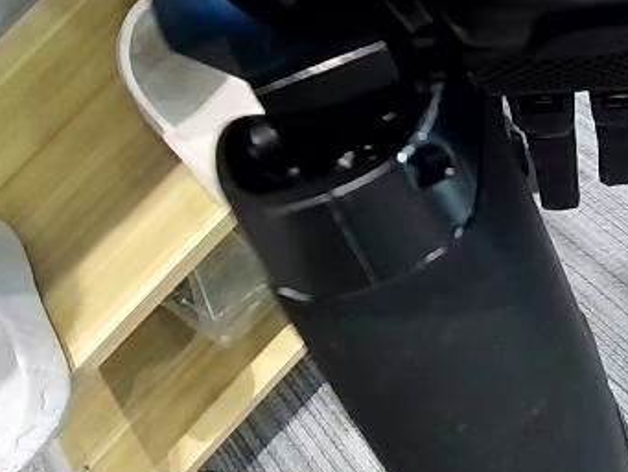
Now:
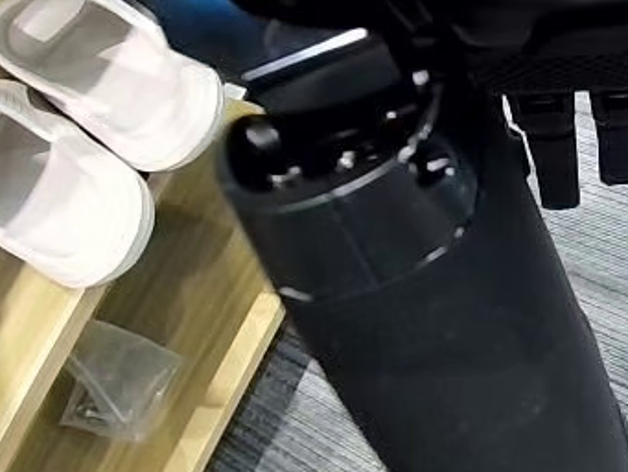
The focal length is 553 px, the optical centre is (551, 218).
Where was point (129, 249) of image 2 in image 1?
hidden
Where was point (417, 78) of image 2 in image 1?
moved
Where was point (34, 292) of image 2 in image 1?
[184, 197]
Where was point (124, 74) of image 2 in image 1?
hidden
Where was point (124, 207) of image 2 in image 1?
hidden
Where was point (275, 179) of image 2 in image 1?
on the gripper
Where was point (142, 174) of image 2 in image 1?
hidden
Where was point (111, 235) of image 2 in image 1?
hidden
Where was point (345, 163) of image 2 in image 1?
on the gripper
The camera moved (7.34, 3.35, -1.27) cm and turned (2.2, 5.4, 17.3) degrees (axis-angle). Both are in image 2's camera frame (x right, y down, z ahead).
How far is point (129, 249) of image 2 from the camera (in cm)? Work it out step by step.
Match in image 1: hidden, so can't triangulate
Estimated depth ~ 36.6 cm
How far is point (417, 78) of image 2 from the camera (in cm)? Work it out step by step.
Match in image 1: it moved, so can't triangulate
Estimated depth ~ 5.7 cm
